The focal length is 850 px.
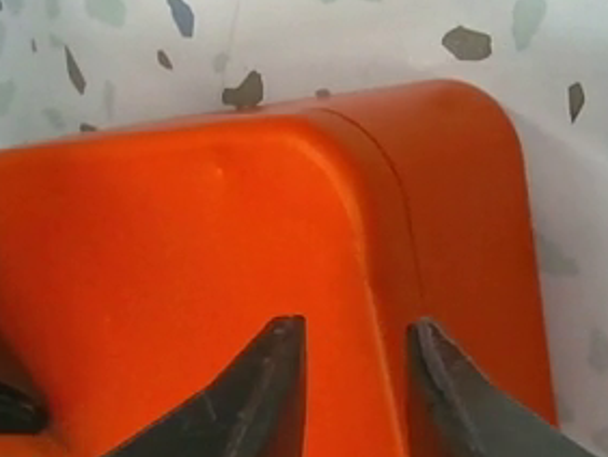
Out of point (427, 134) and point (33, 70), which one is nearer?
point (427, 134)

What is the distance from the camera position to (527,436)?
0.292ft

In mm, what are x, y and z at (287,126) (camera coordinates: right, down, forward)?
(-3, -20, 171)

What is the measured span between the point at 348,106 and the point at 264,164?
2.3 centimetres

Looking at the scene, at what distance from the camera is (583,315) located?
0.207 m

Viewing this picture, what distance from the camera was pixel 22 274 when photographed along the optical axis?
0.249 m

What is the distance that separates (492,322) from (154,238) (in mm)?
82

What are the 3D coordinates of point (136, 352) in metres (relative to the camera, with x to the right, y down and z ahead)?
(-0.042, 0.032, 0.220)

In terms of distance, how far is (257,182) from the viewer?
178 millimetres

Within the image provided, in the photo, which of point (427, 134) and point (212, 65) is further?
point (212, 65)

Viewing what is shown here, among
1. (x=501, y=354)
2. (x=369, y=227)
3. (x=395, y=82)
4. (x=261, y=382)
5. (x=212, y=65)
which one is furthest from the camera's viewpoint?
(x=212, y=65)

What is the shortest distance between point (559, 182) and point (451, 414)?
0.119m

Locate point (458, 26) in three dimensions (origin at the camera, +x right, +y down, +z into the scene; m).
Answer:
(0.039, -0.050, 0.210)

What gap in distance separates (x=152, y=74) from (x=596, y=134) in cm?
15.7

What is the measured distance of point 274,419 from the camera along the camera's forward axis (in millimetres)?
98

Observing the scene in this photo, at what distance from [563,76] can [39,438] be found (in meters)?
0.187

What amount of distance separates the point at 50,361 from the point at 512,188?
0.140 meters

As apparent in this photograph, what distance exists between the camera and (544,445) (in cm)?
8.7

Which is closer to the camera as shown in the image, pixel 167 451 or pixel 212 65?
pixel 167 451

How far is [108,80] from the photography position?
30.8 cm

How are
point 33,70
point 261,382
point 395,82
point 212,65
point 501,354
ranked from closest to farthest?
point 261,382 < point 501,354 < point 395,82 < point 212,65 < point 33,70

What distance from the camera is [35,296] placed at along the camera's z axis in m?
0.247

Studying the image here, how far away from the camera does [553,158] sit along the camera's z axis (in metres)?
0.202
